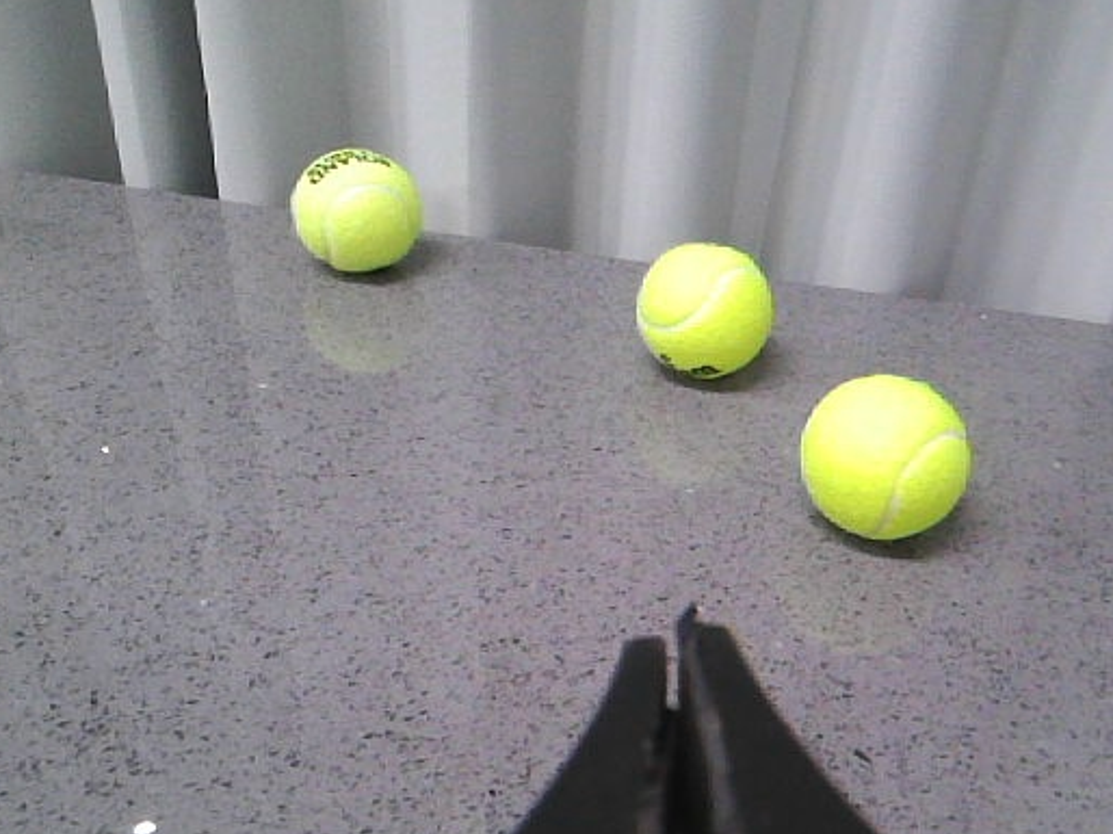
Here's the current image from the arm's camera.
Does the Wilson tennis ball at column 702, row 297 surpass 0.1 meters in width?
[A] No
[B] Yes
A
